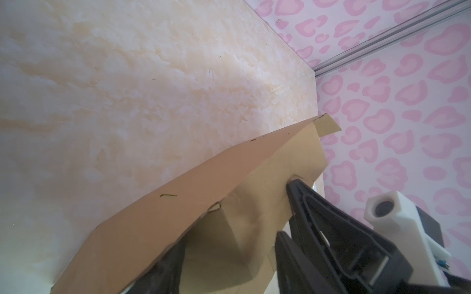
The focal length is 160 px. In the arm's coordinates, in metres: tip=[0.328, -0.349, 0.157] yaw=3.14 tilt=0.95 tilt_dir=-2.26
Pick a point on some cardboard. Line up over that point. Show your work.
Cardboard: at (229, 194)
Going straight down, the gripper lands at: (227, 242)
Gap right in the picture ≈ -0.001 m
Gap up in the picture ≈ 0.025 m
Picture right, in the arm's axes = (cos(yaw), sin(yaw)) = (cos(3.14), sin(3.14)) = (-1.000, 0.002)
Picture up, in the arm's axes = (-sin(yaw), cos(yaw)) = (-0.002, -1.000)
Move = gap right · picture right + gap up · picture up = -0.001 · (-1.000, 0.002) + 0.025 · (-0.002, -1.000) = (0.001, -0.025) m
New position = tip + move = (0.328, -0.349) + (0.001, -0.025) = (0.329, -0.374) m
Distance to move = √(0.001² + (-0.025)²) = 0.025 m
Lined up to begin with (within 0.02 m)? 0.025 ≥ 0.02, so no
